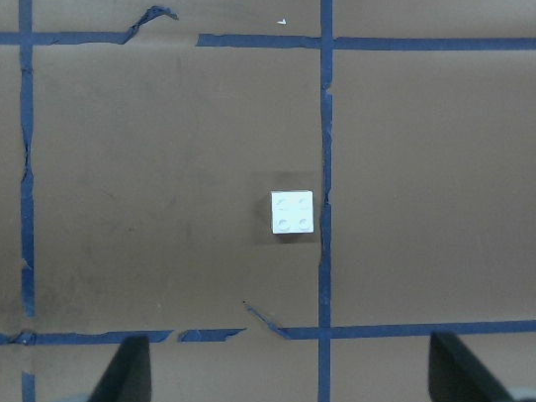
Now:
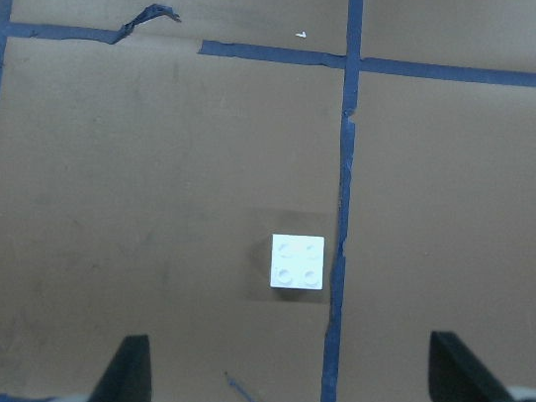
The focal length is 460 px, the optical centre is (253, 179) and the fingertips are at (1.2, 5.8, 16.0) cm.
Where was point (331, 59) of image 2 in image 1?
[309, 41]
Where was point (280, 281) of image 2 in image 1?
[280, 228]
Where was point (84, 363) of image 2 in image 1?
[133, 304]
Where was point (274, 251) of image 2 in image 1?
[273, 205]
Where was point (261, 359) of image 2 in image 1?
[270, 289]
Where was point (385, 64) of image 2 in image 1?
[354, 42]
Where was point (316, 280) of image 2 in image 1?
[309, 225]
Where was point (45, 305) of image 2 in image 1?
[96, 263]
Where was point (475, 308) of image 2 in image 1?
[436, 237]
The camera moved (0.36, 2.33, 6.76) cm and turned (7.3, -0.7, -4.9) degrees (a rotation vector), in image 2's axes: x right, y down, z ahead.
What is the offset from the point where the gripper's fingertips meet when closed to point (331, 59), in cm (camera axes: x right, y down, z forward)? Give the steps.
Same point in image 1: (309, 41)
Lens distortion: small
With the camera's turn undone = (309, 41) rotated by (-7.3, 0.7, 4.9) degrees = (322, 108)
Parallax in y = 108 − 59 = 49 px
Pixels from centre = 108 − 179 = -71 px
Depth = (focal length × move down − pixels from centre × move ahead) / parallax = (460 × 2.33 − (-71) × 6.76) / 49 = (1071.8 − (-479.96)) / 49 = 1551.76 / 49 = 31.7 cm
Right of the camera = (x − centre x) × depth / focal length = (331 − 253) × 31.7 / 460 = 5.4 cm
Down from the camera = (y − centre y) × depth / focal length = (59 − 179) × 31.7 / 460 = -8.3 cm
From the fingertips = (right, down, depth) − fingertips = (5.4, -8.3, 31.7) − (1.2, 5.8, 16.0) = (4.2, -14.1, 15.7) cm
Is that point where the fingertips would close? no
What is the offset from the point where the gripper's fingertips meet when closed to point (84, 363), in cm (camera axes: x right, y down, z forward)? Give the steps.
Same point in image 1: (133, 304)
Lens distortion: small
With the camera's turn undone = (133, 304) rotated by (-7.3, 0.7, 4.9) degrees = (121, 358)
Parallax in x = 121 − 84 = 37 px
Pixels from centre = 121 − 253 = -132 px
Depth = (focal length × move right − pixels from centre × move ahead) / parallax = (460 × 0.36 − (-132) × 6.76) / 37 = (165.6 − (-892.32)) / 37 = 1057.92 / 37 = 28.6 cm
Right of the camera = (x − centre x) × depth / focal length = (84 − 253) × 28.6 / 460 = -10.5 cm
Down from the camera = (y − centre y) × depth / focal length = (363 − 179) × 28.6 / 460 = 11.4 cm
From the fingertips = (right, down, depth) − fingertips = (-10.5, 11.4, 28.6) − (1.2, 5.8, 16.0) = (-11.7, 5.6, 12.6) cm
Is that point where the fingertips would close? no
